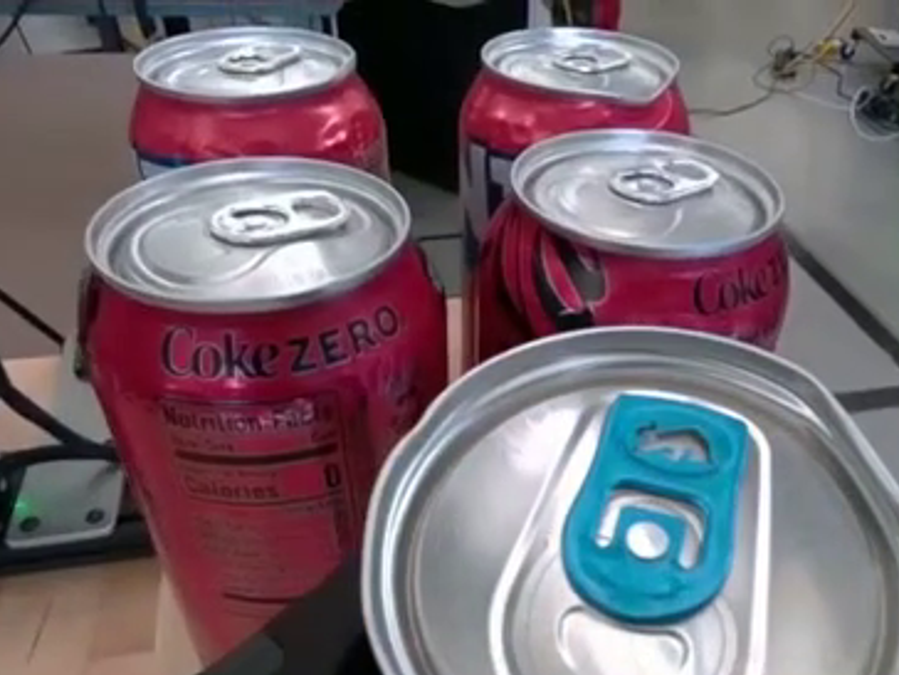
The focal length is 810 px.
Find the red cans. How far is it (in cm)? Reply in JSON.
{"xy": [255, 372], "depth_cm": 12.9}
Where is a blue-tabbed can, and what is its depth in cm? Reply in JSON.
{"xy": [658, 582], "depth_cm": 7.9}
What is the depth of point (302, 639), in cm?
7.3
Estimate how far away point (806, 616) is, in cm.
7.9
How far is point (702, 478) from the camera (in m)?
0.088
